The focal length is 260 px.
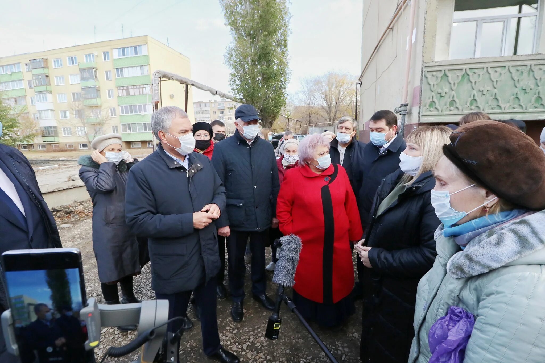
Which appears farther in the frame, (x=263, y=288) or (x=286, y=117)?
(x=286, y=117)

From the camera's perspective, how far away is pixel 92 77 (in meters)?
33.4

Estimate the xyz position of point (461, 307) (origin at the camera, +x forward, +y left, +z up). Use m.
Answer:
(0.94, -0.68, -0.46)

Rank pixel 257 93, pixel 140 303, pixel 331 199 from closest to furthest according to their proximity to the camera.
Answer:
pixel 140 303 < pixel 331 199 < pixel 257 93

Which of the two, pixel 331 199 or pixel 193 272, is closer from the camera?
pixel 193 272

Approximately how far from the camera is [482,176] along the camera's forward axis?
2.93ft

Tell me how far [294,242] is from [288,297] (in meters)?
0.43

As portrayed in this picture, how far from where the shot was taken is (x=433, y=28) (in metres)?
5.22

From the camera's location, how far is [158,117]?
200 centimetres

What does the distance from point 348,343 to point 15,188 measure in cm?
294

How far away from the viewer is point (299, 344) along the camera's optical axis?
2402 mm

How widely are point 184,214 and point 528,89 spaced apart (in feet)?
22.7

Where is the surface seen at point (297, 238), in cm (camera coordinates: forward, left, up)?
(227, -22, -50)

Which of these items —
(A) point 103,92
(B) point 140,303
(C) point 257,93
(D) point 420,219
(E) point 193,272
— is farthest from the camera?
(A) point 103,92

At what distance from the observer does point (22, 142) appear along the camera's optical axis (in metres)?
13.0

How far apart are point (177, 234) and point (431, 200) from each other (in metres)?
1.57

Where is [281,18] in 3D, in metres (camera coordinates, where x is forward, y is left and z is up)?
(18.95, -0.67, 11.88)

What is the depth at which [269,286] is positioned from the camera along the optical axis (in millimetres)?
3355

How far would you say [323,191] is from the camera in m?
2.36

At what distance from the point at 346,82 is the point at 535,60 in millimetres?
37119

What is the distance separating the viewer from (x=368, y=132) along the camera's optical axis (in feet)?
34.7

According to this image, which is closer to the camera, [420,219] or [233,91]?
[420,219]

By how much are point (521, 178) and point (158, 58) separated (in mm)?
38294
